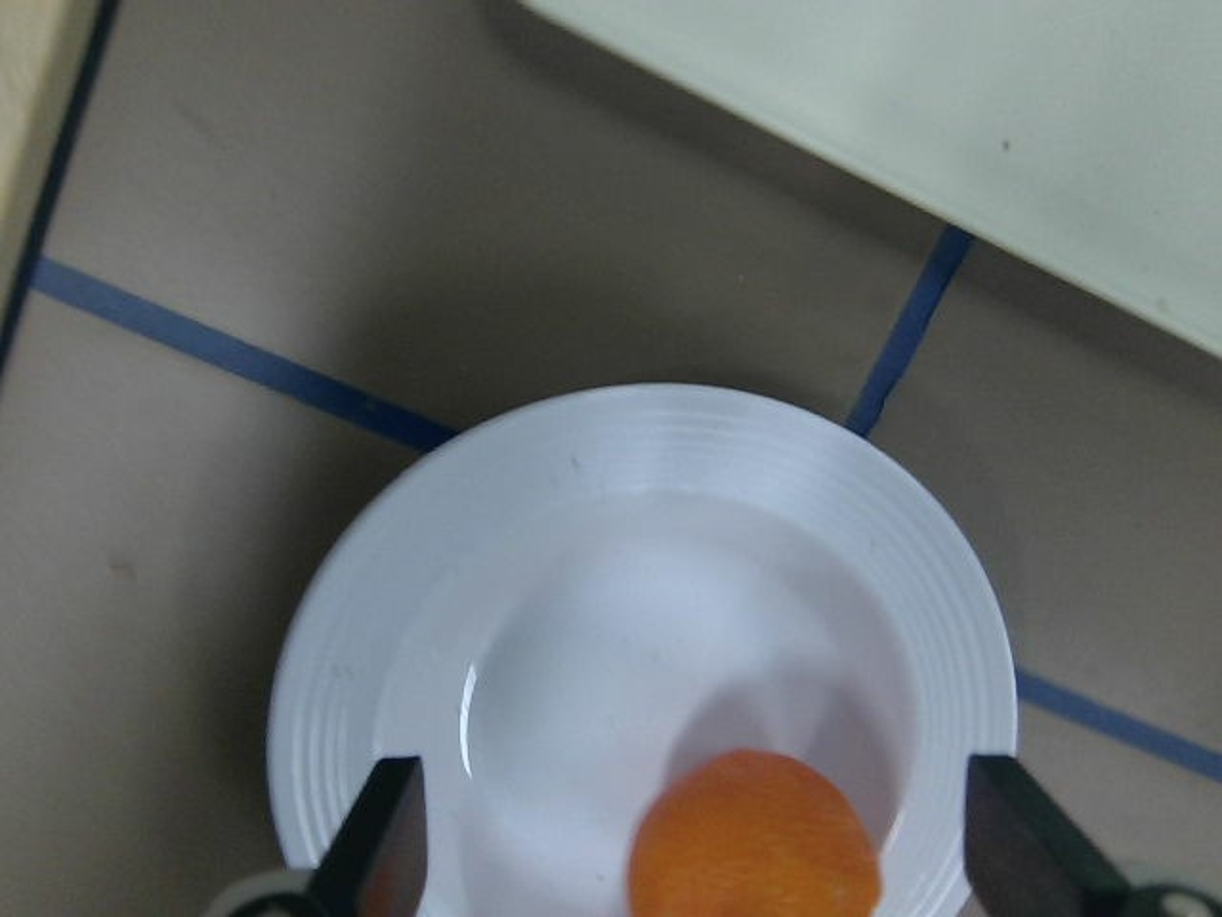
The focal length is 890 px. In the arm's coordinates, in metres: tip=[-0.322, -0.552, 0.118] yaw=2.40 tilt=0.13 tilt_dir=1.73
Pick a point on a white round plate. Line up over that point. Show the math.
White round plate: pixel (625, 583)
Spot straight below the gripper: (621, 581)
Offset right in the image ≈ 0.001 m
Offset up in the image ≈ -0.001 m
Image right, in the arm's axes = (cos(yaw), sin(yaw)) = (cos(2.40), sin(2.40)) = (-0.737, 0.675)
Image up, in the arm's axes = (-sin(yaw), cos(yaw)) = (-0.675, -0.737)
Move = offset right × image right + offset up × image up = 0.001 × (-0.737, 0.675) + (-0.001) × (-0.675, -0.737) = (0.000, 0.001) m
Goal = tip + move = (-0.322, -0.552) + (0.000, 0.001) = (-0.322, -0.551) m
Length of the move = √(0.000² + 0.001²) = 0.001 m
Lined up before the move (within 0.02 m)? 0.001 < 0.02, so yes
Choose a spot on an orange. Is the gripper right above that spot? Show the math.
Orange: pixel (753, 835)
Spot straight below the gripper: (621, 581)
Offset right in the image ≈ 0.031 m
Offset up in the image ≈ -0.061 m
Image right, in the arm's axes = (cos(yaw), sin(yaw)) = (cos(2.40), sin(2.40)) = (-0.737, 0.675)
Image up, in the arm's axes = (-sin(yaw), cos(yaw)) = (-0.675, -0.737)
Move = offset right × image right + offset up × image up = 0.031 × (-0.737, 0.675) + (-0.061) × (-0.675, -0.737) = (0.018, 0.066) m
Goal = tip + move = (-0.322, -0.552) + (0.018, 0.066) = (-0.304, -0.486) m
Length of the move = √(0.018² + 0.066²) = 0.068 m
Lined up (within 0.02 m)? 0.068 ≥ 0.02, so no
